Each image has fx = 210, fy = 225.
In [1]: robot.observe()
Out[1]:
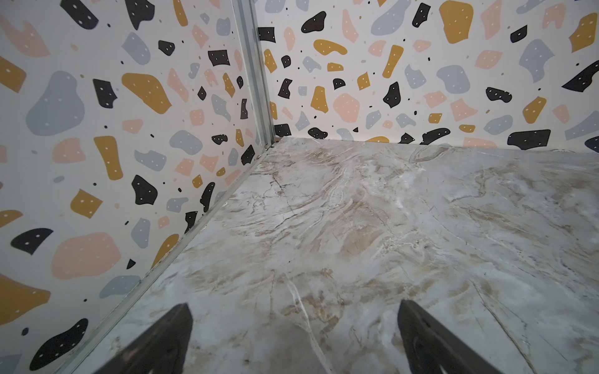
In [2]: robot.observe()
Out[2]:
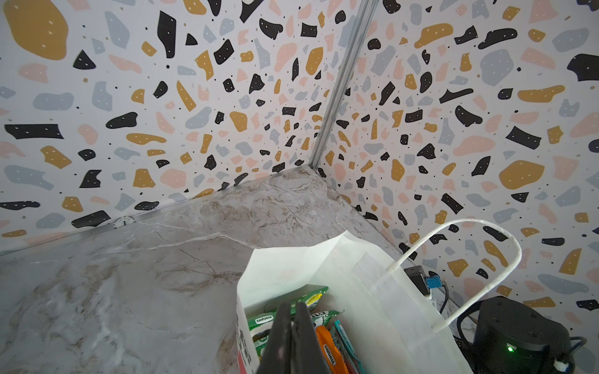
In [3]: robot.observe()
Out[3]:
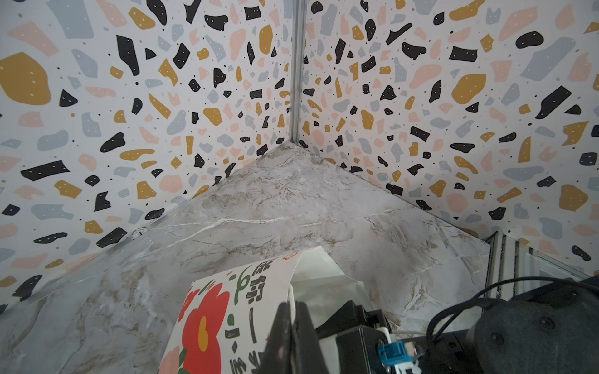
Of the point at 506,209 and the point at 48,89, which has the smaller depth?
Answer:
The point at 48,89.
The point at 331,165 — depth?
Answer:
Roughly 76.1 centimetres.
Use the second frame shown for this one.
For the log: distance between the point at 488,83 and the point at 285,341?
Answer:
Roughly 62.6 centimetres.
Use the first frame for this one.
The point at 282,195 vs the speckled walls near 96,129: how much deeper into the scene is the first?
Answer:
Roughly 10.1 centimetres.
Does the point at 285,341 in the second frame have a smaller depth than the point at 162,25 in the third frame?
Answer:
Yep.
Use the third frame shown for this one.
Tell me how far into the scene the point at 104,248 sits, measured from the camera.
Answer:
Roughly 50.2 centimetres.
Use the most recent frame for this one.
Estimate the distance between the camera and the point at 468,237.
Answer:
Roughly 57.6 centimetres.
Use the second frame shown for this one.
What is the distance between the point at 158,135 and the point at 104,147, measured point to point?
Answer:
Roughly 9.2 centimetres.
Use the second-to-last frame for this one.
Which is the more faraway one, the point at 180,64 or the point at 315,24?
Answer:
The point at 315,24.
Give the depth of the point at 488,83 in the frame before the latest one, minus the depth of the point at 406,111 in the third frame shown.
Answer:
-15.4 centimetres.
